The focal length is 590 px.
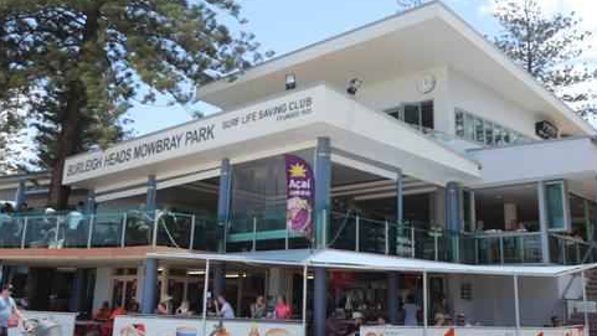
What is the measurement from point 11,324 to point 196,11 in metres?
12.5

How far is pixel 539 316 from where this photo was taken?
17.3 metres

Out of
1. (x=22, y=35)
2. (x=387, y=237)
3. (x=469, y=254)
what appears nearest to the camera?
(x=387, y=237)

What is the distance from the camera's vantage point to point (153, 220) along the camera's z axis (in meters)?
15.1

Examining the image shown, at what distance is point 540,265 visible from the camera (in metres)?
16.9

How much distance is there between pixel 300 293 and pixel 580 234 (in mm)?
11008

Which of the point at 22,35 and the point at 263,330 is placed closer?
the point at 263,330

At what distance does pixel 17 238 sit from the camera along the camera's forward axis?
17.5 meters

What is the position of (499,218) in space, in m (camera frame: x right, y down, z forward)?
(9.07, 2.30, 26.24)

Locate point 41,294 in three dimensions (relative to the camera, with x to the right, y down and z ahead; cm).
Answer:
(-901, 444, 2076)

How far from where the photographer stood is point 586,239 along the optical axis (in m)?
20.6

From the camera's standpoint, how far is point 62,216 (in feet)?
54.9

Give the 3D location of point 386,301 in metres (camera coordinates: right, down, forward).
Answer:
(2.80, 4.25, 18.52)

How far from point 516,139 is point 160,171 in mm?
14141

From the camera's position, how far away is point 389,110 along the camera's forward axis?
69.5ft

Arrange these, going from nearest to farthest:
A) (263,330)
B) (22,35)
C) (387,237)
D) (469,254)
1. (263,330)
2. (387,237)
3. (469,254)
4. (22,35)

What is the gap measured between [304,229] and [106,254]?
590 centimetres

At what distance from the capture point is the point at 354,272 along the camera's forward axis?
707 inches

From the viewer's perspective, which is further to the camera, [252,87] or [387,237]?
[252,87]

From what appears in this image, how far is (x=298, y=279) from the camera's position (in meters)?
18.1

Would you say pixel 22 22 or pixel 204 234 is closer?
pixel 204 234

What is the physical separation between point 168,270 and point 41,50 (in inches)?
374

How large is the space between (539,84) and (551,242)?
8435mm
